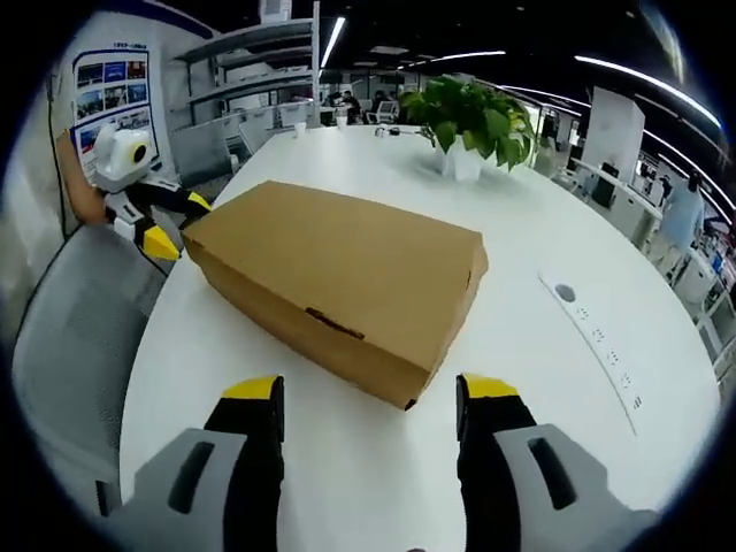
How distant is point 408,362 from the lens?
117 millimetres

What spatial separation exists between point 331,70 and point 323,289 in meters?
7.18

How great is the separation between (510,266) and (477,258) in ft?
0.57

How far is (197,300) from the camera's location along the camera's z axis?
0.859ft

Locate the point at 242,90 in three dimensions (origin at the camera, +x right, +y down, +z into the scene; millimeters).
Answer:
(-1311, -1874, 1710)

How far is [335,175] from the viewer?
594 millimetres

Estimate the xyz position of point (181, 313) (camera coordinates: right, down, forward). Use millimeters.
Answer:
(-246, 54, 243)

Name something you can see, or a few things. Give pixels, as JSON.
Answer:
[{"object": "grey chair", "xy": [68, 345]}, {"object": "flat socket strip", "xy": [592, 322]}]

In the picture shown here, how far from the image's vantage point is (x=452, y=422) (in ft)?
0.54

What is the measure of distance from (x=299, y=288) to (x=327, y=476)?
0.15 meters

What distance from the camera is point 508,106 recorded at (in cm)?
40.3

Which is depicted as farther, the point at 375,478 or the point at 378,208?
the point at 378,208

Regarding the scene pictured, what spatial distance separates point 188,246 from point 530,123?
2.368ft

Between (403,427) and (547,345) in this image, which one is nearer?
(403,427)

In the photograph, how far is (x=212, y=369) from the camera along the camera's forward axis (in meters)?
0.19

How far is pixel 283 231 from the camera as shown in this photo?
0.684ft

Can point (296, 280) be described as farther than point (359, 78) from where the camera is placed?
No

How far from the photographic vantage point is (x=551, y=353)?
20.5cm
